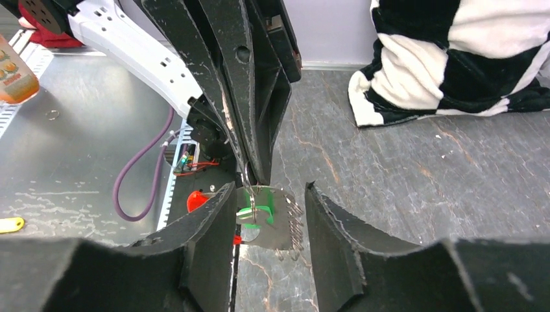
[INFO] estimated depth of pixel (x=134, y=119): 22.0 in
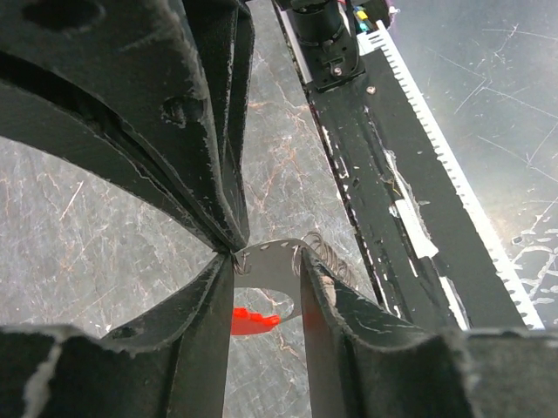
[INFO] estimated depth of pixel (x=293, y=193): 18.5 in
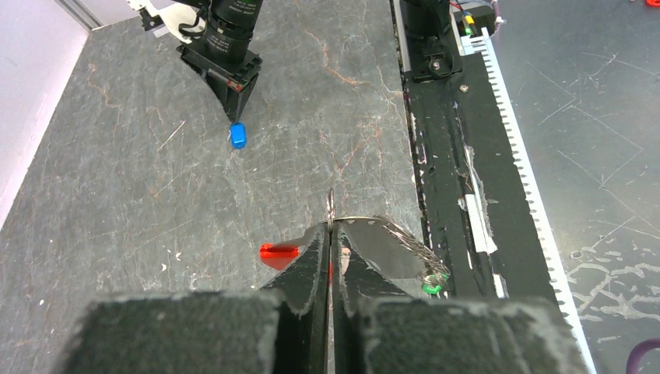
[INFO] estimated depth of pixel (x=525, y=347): 1.2 in
